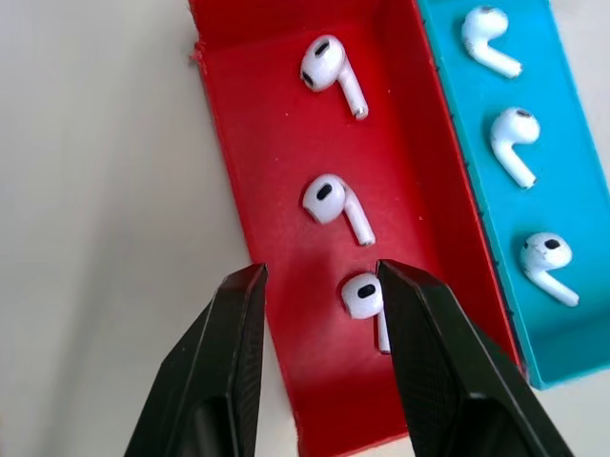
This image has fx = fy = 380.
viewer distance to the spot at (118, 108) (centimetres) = 17.6
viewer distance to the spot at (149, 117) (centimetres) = 17.8
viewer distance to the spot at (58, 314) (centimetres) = 16.9
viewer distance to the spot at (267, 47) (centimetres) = 18.7
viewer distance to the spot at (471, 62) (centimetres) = 20.0
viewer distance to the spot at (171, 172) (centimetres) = 17.8
